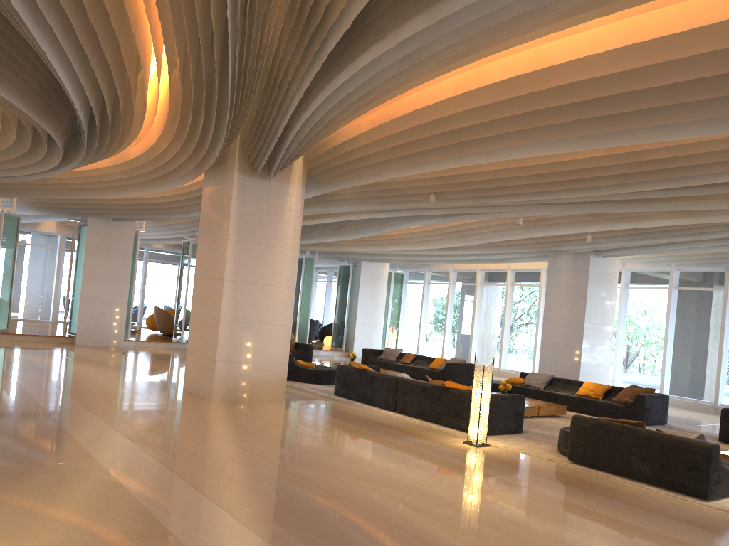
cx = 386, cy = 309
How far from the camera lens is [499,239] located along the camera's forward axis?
1425cm

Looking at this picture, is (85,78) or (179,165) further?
(179,165)

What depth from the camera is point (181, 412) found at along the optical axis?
27.8ft

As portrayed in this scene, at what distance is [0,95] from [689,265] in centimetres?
1484

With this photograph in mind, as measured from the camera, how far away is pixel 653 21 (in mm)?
4982

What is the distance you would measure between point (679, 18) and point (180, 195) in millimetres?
11702

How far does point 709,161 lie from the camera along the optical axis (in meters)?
7.29

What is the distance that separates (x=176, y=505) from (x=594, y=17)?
15.8 ft

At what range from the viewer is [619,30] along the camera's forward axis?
519 centimetres

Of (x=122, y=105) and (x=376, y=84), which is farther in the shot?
(x=122, y=105)

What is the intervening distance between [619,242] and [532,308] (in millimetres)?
6857

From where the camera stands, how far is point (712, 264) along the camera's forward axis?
1523 cm

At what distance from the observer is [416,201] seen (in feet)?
35.8

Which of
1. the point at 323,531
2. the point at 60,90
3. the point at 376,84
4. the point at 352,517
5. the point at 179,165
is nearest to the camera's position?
the point at 323,531

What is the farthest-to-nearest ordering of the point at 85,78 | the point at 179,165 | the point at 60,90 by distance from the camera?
1. the point at 179,165
2. the point at 60,90
3. the point at 85,78

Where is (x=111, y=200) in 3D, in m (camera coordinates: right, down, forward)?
(-6.94, -2.76, 15.93)

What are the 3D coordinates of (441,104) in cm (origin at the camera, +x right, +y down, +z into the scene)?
(62, -232, 712)

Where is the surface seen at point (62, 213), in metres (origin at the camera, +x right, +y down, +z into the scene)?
(-8.95, -2.65, 17.44)

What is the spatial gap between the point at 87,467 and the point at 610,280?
13.4 metres

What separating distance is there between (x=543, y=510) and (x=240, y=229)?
20.9 ft

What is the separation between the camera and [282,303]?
10.3m

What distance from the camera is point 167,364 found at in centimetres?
1446
